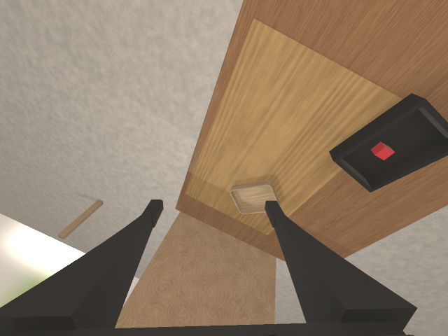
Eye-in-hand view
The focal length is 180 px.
Of the tray seen at x=252, y=196 and the block seen at x=382, y=150, nearest the camera position is the block.
The Euclidean distance from the block seen at x=382, y=150 to the tray seen at x=252, y=196 measures 30.1 centimeters.
The spot at pixel x=370, y=222 lies at roughly 46.5 centimeters from the camera.
